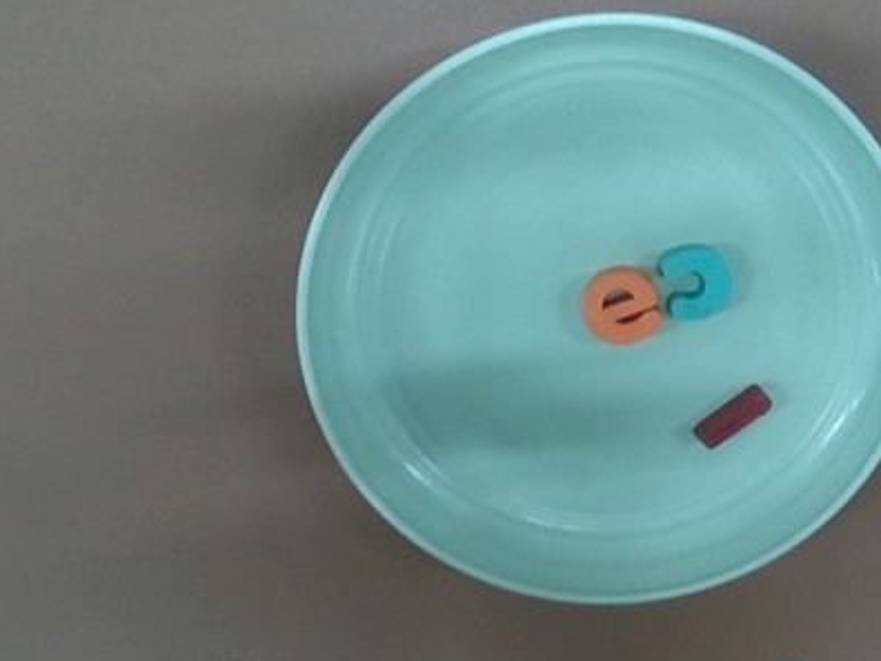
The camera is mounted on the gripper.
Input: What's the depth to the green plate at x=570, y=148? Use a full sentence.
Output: From the lens, the green plate at x=570, y=148 is about 10.5 inches away.
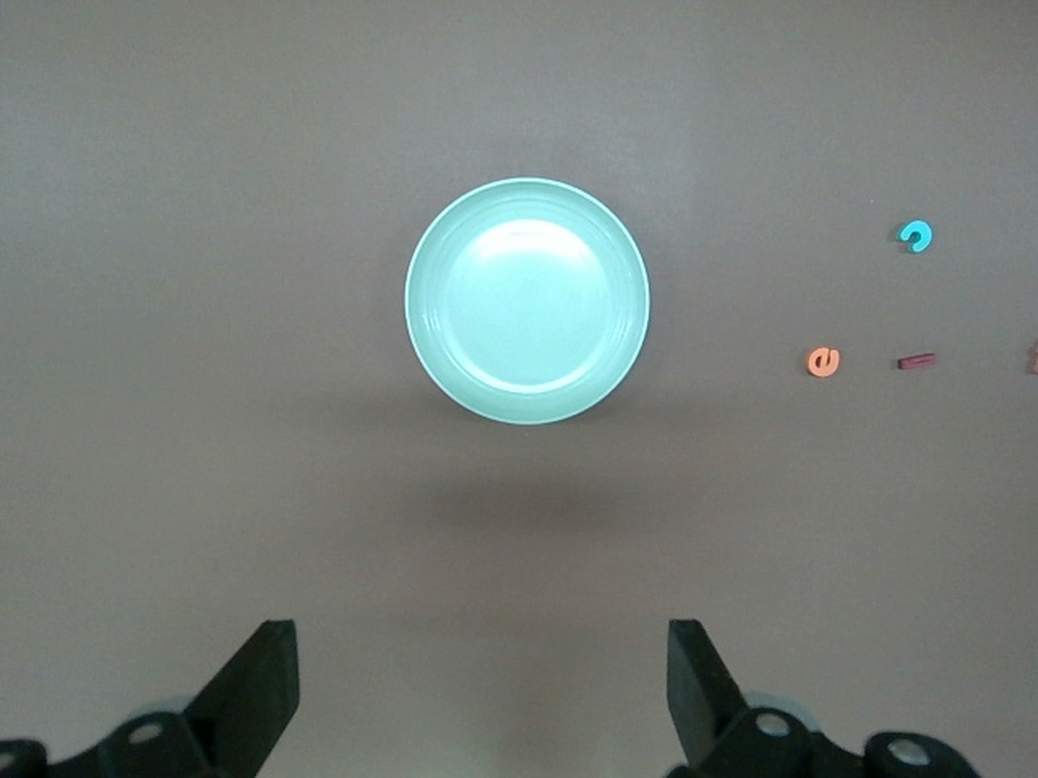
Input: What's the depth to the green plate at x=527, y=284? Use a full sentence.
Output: From the lens, the green plate at x=527, y=284 is about 20.6 inches away.
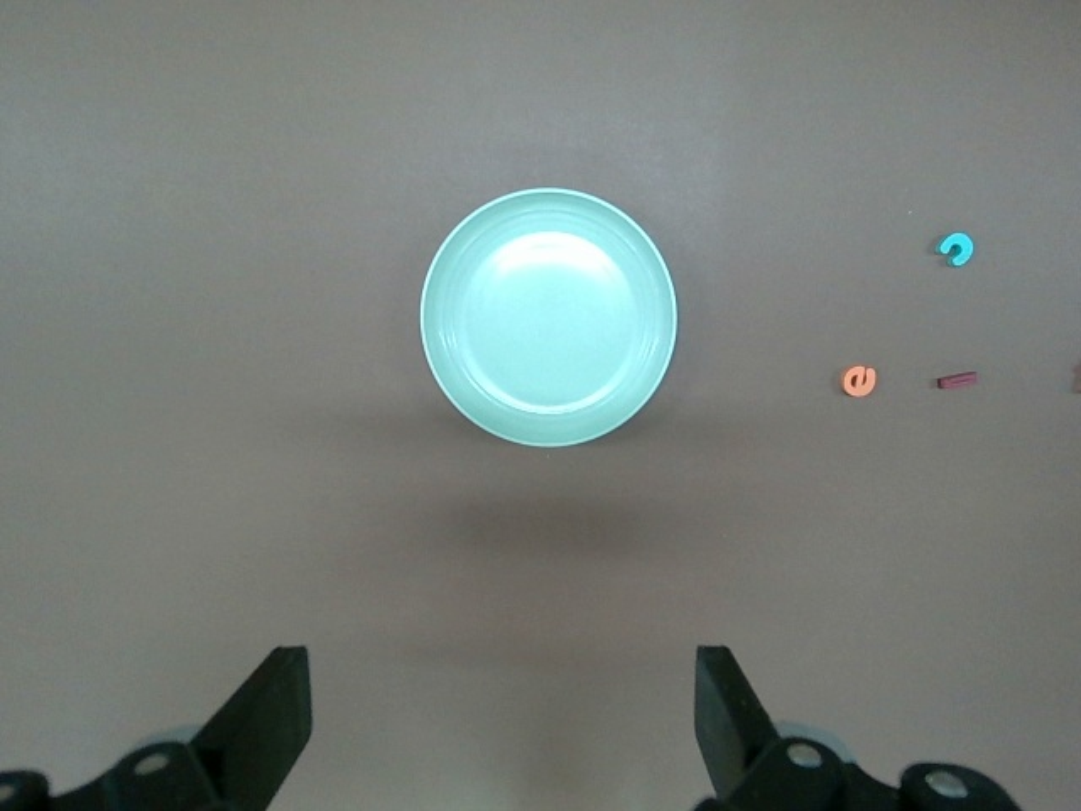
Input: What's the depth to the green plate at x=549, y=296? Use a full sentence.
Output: From the lens, the green plate at x=549, y=296 is about 20.5 inches away.
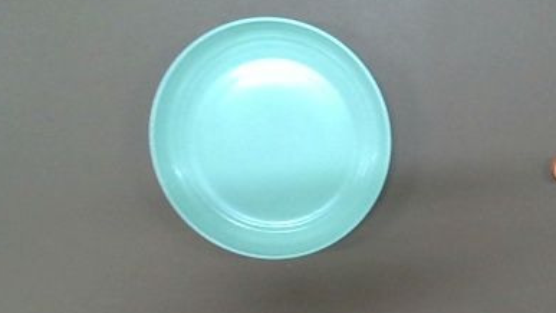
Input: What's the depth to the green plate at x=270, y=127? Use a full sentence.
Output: From the lens, the green plate at x=270, y=127 is about 18.6 inches away.
